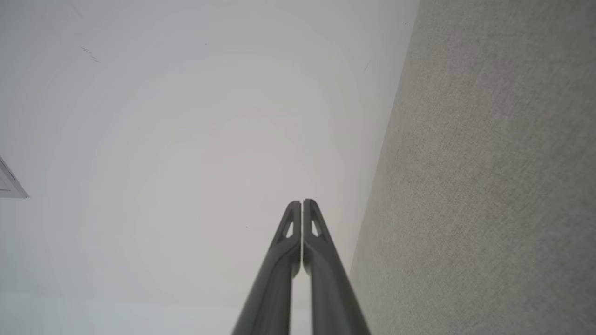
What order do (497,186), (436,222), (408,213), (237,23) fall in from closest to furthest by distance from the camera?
1. (497,186)
2. (436,222)
3. (408,213)
4. (237,23)

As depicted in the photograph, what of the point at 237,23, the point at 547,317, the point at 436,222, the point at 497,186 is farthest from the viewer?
the point at 237,23

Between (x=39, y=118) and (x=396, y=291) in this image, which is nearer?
(x=396, y=291)

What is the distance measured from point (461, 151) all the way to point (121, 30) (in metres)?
0.618

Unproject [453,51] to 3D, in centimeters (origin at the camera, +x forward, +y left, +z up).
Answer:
(21.3, -14.8, 11.0)

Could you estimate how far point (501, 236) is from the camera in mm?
151

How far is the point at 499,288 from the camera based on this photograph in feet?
0.496

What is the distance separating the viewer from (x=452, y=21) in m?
0.218

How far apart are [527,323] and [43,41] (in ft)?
2.664

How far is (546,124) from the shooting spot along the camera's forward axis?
0.124 meters

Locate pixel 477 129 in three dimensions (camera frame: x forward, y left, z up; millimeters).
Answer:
(177, -141, 31)

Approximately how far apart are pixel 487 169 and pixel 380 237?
0.753 feet

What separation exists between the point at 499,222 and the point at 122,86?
0.661m

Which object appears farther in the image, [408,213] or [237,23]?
[237,23]

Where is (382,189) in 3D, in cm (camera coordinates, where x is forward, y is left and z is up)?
(37.6, -14.0, -3.4)

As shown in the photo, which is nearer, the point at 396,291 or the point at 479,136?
the point at 479,136

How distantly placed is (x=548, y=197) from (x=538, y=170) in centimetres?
1.6

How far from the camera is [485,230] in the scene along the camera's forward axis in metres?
0.164

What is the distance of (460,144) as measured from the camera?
0.639ft

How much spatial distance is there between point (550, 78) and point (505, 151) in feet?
0.161

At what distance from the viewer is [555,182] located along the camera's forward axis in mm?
119

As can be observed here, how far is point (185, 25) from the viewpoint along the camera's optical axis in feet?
1.470

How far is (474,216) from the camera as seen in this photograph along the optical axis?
0.175 metres
